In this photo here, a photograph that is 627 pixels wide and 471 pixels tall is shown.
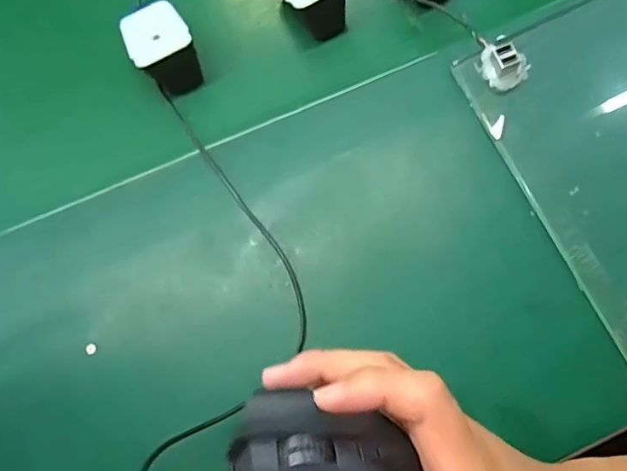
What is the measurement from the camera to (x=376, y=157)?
1.250ft

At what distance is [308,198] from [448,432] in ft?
0.724

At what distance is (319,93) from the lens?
1.439 feet

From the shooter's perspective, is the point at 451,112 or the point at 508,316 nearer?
the point at 508,316

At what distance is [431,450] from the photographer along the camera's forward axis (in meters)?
0.203

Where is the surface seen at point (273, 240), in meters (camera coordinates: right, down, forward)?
(-0.027, 0.003, 0.385)

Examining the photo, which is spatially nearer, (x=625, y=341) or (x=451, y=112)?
(x=625, y=341)

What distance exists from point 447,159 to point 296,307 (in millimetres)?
149

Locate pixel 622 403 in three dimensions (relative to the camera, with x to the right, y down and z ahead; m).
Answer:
(0.198, 0.108, 0.317)

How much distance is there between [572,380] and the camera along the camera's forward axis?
1.073ft

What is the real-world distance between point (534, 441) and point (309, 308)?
0.171m

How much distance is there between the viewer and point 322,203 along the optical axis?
38.4 centimetres

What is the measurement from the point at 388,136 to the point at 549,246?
138 millimetres

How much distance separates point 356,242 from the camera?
37.5 cm

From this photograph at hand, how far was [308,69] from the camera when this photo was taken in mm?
445

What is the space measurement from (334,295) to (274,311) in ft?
0.137

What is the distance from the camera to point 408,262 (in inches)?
14.49

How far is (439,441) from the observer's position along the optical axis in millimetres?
200

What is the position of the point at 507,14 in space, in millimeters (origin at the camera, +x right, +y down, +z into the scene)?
(181, -205, 475)

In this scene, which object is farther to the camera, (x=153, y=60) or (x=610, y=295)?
(x=153, y=60)

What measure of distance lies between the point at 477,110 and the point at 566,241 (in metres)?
0.116
